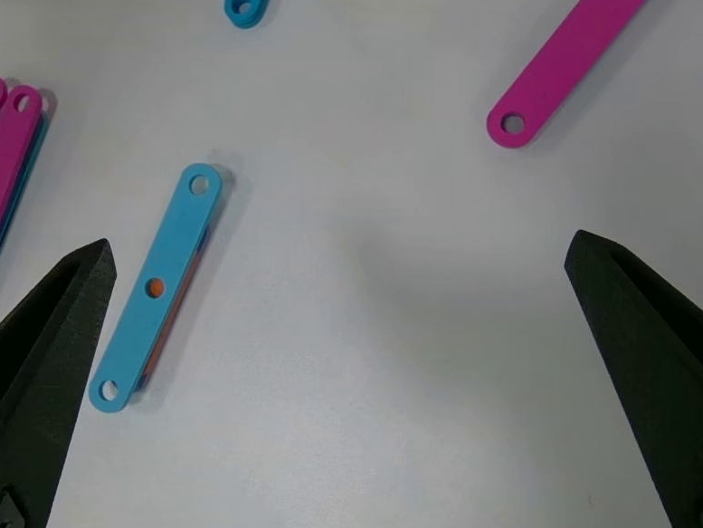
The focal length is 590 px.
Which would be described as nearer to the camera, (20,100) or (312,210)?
(312,210)

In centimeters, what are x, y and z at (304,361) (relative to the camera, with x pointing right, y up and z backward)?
(-2.1, -4.2, -25.2)

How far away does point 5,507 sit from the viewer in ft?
0.235

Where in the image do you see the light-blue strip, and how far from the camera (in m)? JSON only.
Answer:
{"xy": [157, 284], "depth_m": 0.260}

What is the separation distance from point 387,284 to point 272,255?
0.052 m

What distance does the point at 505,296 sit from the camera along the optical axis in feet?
0.799

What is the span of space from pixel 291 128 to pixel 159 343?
11.5 cm

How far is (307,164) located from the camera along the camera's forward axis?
0.867 ft

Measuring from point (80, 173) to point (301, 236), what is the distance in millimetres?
119

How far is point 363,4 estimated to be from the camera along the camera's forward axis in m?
0.271

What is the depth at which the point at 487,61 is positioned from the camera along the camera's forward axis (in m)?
0.258

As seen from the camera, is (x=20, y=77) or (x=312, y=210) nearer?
(x=312, y=210)

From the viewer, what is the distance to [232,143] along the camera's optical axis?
0.271 m

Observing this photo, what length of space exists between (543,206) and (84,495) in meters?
0.239

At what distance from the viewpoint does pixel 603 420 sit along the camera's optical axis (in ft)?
0.760

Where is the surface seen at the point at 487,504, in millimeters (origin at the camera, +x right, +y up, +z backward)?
(52, -94, -233)

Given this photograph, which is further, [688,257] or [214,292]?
[214,292]

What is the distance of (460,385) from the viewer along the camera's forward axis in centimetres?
24.1
